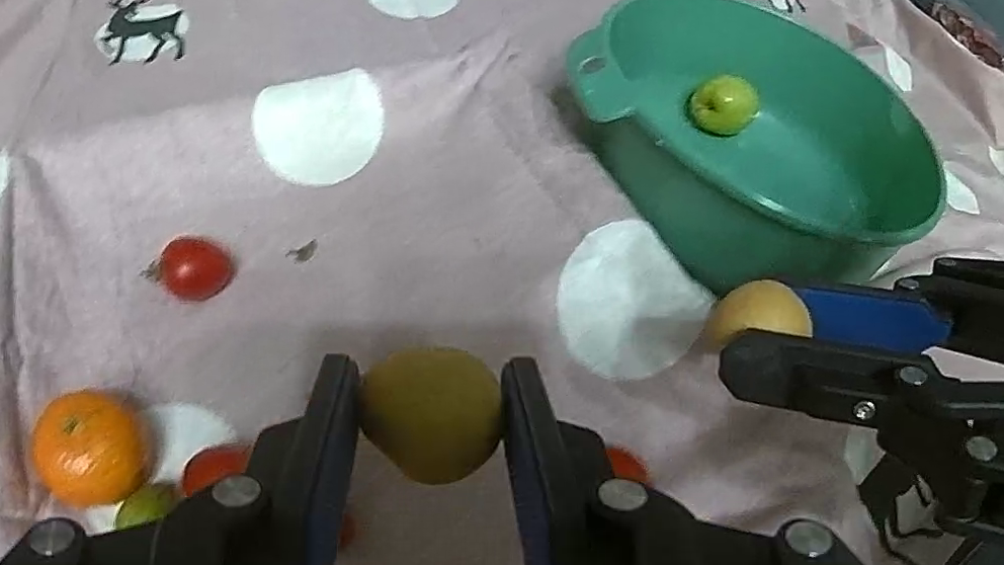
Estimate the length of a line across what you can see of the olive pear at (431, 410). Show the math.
Real span ≈ 2.5 cm
Edge pixels: (431, 346), (431, 485)
Span in pixels = 485 - 346 = 139 px
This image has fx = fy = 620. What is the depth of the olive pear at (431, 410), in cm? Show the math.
Distance = focal length × real span / span in pixels = 620 × 2.5 / 139 = 11.2 cm
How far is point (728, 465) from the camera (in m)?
0.196
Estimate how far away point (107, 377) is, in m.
0.221
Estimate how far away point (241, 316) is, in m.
0.252
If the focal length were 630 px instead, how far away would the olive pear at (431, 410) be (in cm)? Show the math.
Distance = focal length × real span / span in pixels = 630 × 2.5 / 139 = 11.3 cm
